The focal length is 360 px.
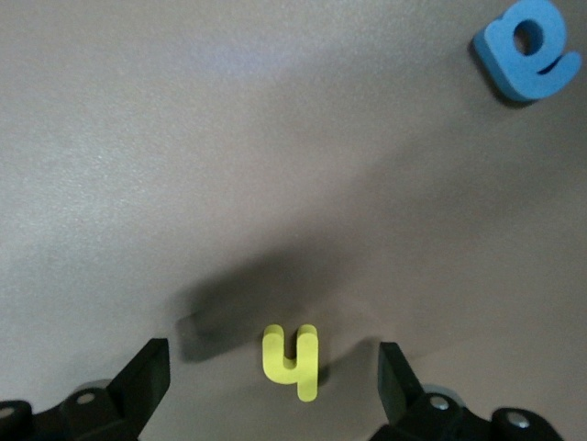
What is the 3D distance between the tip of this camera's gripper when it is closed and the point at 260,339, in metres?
0.02

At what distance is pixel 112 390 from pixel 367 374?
102mm

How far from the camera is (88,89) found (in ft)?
0.42

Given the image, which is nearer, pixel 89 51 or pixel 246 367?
pixel 89 51

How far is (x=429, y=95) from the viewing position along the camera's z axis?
5.06 inches

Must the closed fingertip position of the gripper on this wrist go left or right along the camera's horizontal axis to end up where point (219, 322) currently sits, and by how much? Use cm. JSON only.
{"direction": "left", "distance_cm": 2.2}

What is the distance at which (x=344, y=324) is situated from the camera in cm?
15.1

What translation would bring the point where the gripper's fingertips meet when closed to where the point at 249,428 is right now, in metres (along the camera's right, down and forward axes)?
(-0.011, 0.033, 0.000)

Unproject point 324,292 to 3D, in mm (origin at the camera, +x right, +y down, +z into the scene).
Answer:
(12, 28, 148)

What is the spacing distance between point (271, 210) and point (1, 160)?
0.10 metres

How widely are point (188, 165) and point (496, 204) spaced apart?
0.395 feet

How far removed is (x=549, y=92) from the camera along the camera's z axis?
0.398ft

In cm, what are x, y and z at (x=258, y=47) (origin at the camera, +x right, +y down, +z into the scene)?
(-1.3, -6.2, 12.4)

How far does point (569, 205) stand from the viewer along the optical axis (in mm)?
138

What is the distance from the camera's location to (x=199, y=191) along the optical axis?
0.14m

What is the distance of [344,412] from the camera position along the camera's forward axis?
0.16 meters

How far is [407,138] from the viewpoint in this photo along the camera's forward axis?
13.2cm

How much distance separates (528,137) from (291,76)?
0.09 meters

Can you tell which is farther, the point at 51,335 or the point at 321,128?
the point at 51,335

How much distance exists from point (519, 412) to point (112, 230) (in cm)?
15.0

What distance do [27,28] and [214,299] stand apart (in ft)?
0.39

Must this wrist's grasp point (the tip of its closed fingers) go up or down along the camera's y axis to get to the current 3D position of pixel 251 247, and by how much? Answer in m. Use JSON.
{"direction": "up", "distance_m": 0.053}

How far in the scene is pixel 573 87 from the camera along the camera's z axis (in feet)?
0.42

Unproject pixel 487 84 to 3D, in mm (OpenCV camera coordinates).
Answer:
(69, -51, 127)
